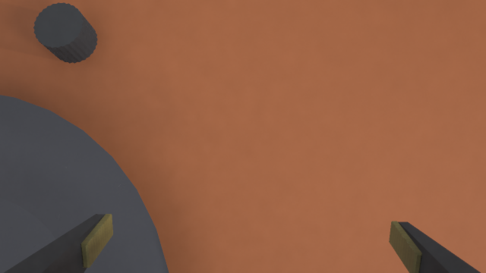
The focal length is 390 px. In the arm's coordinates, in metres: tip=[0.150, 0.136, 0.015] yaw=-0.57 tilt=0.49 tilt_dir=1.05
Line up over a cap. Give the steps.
Cap: at (65, 32)
Where the gripper would land: (253, 228)
Error right in the image ≈ -0.100 m
Error up in the image ≈ 0.097 m
Image right, in the arm's axes = (cos(yaw), sin(yaw)) = (cos(-0.57), sin(-0.57)) = (0.842, -0.540)
Image up, in the arm's axes = (-sin(yaw), cos(yaw)) = (0.540, 0.842)
Move = error right × image right + error up × image up = -0.100 × (0.842, -0.540) + 0.097 × (0.540, 0.842) = (-0.032, 0.136) m
New position = tip + move = (0.150, 0.136) + (-0.032, 0.136) = (0.118, 0.272) m
Length of the move = √((-0.032)² + 0.136²) = 0.140 m
Lined up to begin with (within 0.02 m)? 0.140 ≥ 0.02, so no
